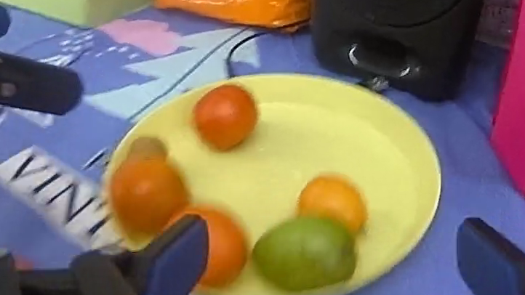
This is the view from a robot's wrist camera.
What's the minimum gripper opening that fits around the green fruit?
A) 7 centimetres
B) 31 centimetres
C) 14 centimetres
D) 3 centimetres
D
9 centimetres of clearance, enough for the orange at (225, 110)?
A) No
B) Yes
B
How far is the yellow plate at (318, 123) to the green fruit at (302, 255)?
A) 21 centimetres
B) 14 centimetres
B
